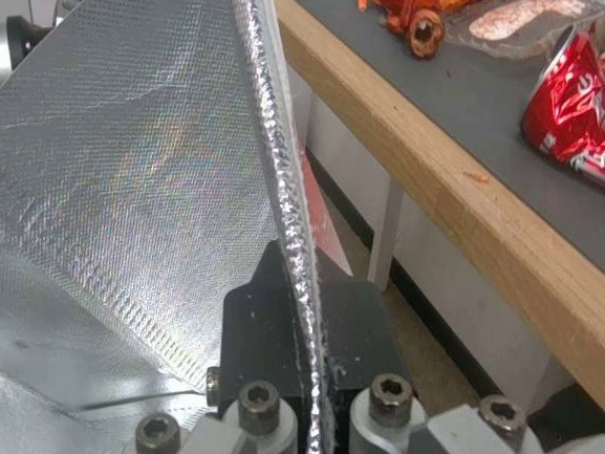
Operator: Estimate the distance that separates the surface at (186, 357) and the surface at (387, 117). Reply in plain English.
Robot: Approximately 17.3 centimetres.
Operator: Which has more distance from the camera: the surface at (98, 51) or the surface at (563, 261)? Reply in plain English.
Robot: The surface at (563, 261) sits farther back.
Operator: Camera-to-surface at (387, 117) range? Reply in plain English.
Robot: About 31.5 centimetres from the camera.
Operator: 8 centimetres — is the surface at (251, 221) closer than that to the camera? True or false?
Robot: False
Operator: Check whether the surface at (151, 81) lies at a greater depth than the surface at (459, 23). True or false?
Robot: False
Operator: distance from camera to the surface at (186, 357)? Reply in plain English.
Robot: The surface at (186, 357) sits about 20.1 centimetres away.
